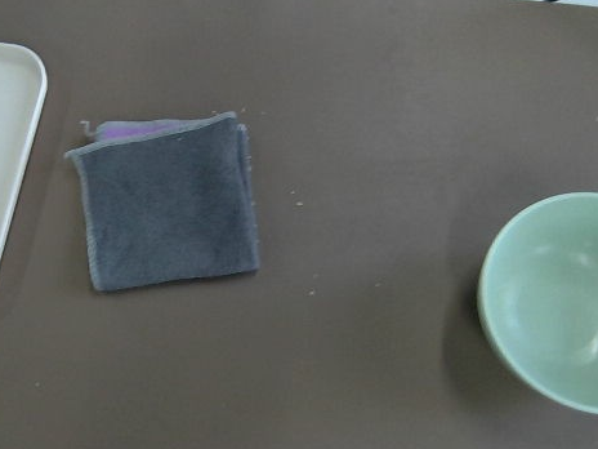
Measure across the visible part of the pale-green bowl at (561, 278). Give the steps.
Real size: about 12.5 cm
Edges: (560, 195), (560, 401)
Apparent size = 401 - 195 = 206 px
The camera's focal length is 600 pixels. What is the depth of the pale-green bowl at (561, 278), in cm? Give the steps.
Depth = focal length * real size / apparent size = 600 * 12.5 / 206 = 36.4 cm
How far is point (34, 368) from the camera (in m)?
0.43
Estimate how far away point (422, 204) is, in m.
0.43
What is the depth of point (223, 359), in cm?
42.1
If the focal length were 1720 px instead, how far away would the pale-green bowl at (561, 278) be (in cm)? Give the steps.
Depth = focal length * real size / apparent size = 1720 * 12.5 / 206 = 104.4 cm
